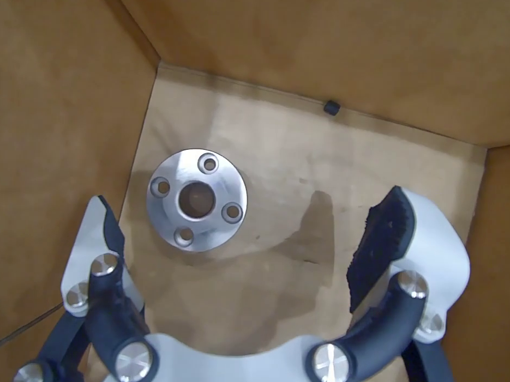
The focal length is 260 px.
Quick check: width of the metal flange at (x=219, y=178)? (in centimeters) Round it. 6
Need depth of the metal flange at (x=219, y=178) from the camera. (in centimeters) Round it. 16
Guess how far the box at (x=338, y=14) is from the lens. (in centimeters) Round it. 9
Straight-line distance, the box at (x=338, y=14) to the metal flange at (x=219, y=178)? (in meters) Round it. 0.10
